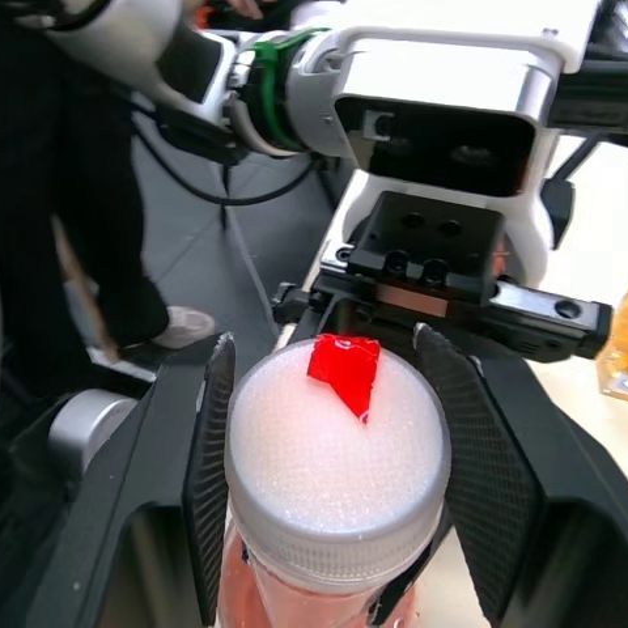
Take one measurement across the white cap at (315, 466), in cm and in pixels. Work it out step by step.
Real size ≈ 3.5 cm
Edge pixels: (225, 454), (445, 484)
Apparent size = sqrt((445 - 225)^2 + (484 - 454)^2) = 222 px
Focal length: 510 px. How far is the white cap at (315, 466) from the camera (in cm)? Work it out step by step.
Distance = focal length * real size / apparent size = 510 * 3.5 / 222 = 8.0 cm
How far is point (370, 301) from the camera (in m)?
0.14
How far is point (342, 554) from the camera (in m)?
0.07
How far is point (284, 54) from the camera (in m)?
0.27
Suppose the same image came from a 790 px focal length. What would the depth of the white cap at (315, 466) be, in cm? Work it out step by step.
Distance = focal length * real size / apparent size = 790 * 3.5 / 222 = 12.5 cm
